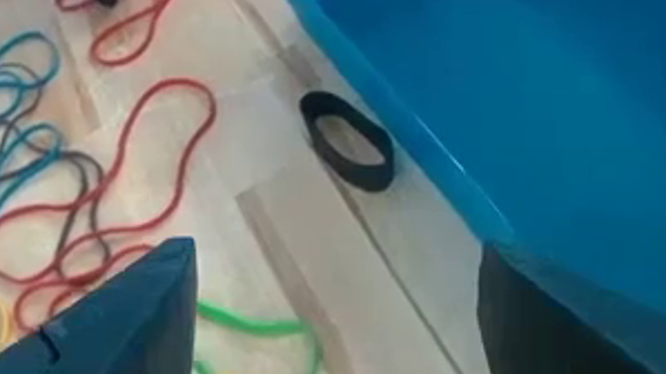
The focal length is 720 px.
Is the surface at <92, 350> or is the surface at <399, 179> the farther one from the camera?
A: the surface at <92, 350>
B: the surface at <399, 179>
B
How far apart, point to point, are the surface at <110, 3> and the surface at <92, 350>?
A: 72 in
B: 7 in
C: 15 in
D: 33 in
C
What's the camera depth reading for the surface at <272, 279>?
A: 27 in
B: 58 in
C: 13 in
D: 6 in
C
